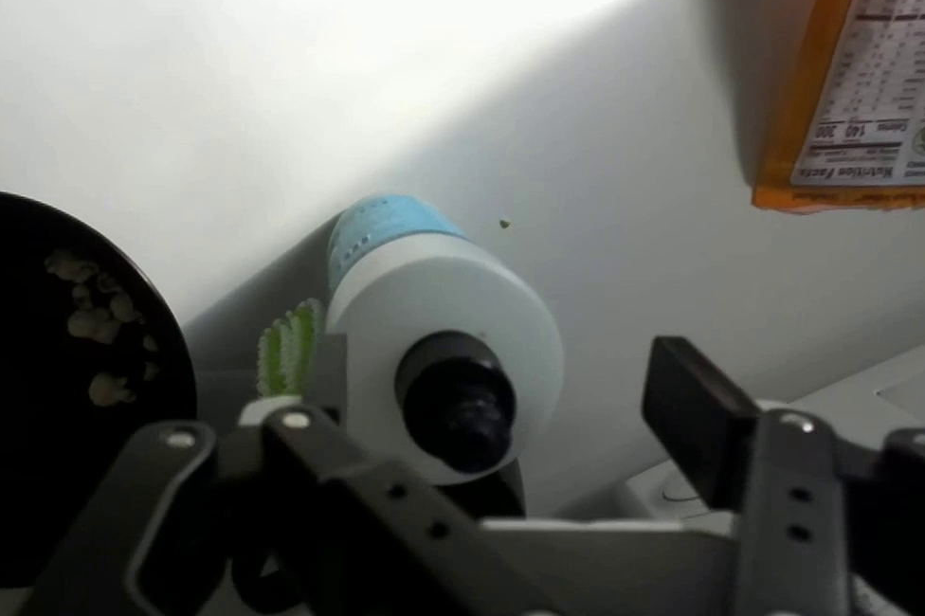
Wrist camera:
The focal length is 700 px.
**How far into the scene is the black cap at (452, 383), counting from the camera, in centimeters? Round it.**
approx. 15 centimeters

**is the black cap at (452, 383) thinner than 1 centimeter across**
no

